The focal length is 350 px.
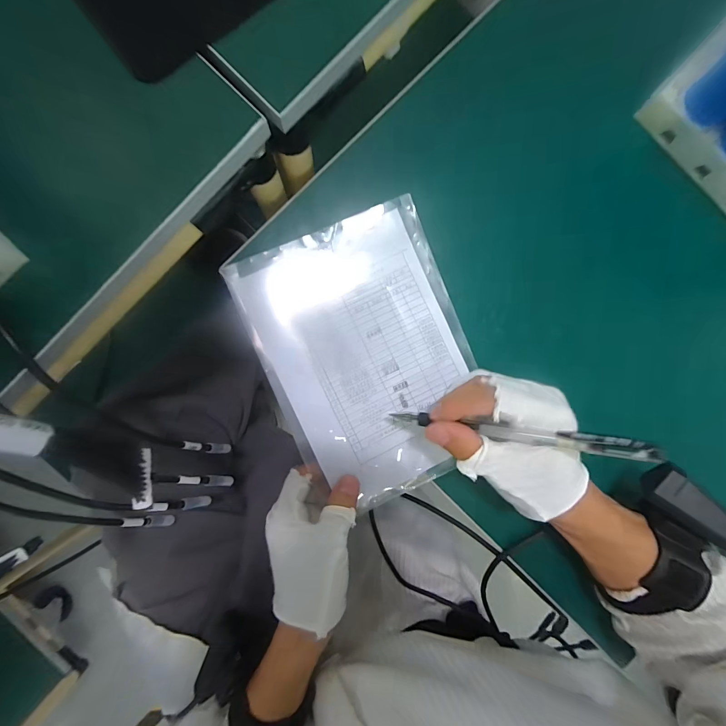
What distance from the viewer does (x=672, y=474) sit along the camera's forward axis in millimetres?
262

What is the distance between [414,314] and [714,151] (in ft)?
0.913

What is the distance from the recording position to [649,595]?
0.252 meters

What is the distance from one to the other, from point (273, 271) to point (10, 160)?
10.31 inches

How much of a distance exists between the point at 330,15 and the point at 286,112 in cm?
10.8

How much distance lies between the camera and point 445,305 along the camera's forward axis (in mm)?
302

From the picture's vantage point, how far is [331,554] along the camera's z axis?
10.24 inches

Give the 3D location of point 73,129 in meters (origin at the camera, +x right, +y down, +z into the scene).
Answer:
(-0.318, -0.257, 0.387)

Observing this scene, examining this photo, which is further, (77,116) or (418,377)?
(77,116)

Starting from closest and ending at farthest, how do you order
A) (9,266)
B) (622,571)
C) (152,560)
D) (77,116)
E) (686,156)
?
(9,266) → (622,571) → (686,156) → (152,560) → (77,116)

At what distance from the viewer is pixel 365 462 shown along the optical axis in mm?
296

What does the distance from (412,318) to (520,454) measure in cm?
13.6

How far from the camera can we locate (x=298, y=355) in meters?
0.291

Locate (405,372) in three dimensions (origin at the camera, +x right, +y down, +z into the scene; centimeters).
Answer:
(3.7, 0.8, 30.1)

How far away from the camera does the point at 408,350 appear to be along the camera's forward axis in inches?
11.85

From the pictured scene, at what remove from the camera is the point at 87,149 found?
1.324ft

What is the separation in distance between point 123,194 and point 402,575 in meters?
0.575

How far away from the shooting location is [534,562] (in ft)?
1.031

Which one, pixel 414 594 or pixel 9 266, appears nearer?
pixel 9 266

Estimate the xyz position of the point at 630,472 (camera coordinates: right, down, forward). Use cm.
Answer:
(23.8, 9.7, 31.2)

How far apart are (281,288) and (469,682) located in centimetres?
30.6

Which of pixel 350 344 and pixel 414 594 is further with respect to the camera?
pixel 414 594

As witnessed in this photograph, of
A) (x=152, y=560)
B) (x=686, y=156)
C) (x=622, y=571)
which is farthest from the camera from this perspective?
(x=152, y=560)
